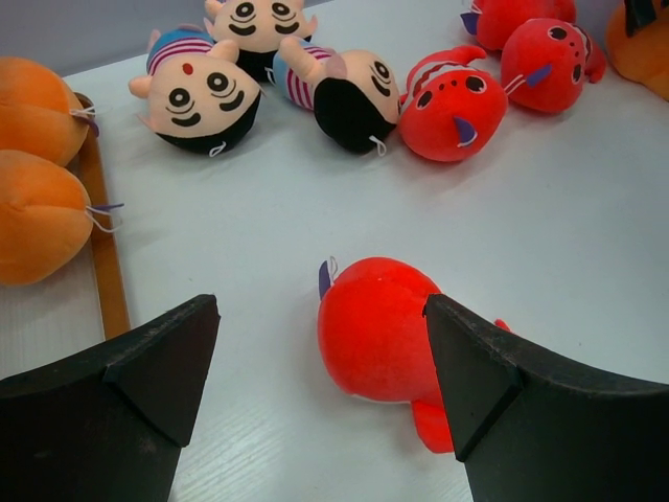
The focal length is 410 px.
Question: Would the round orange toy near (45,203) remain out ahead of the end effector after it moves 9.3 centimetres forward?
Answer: yes

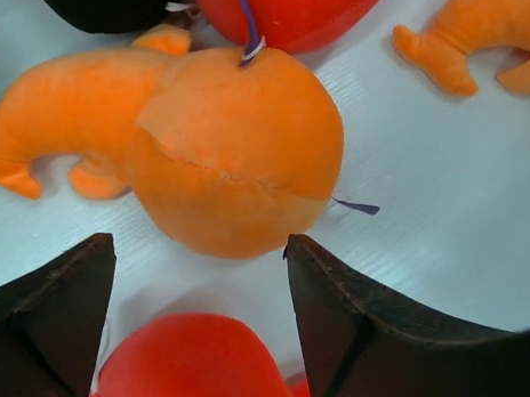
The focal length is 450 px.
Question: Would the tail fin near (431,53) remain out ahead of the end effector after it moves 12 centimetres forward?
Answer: yes

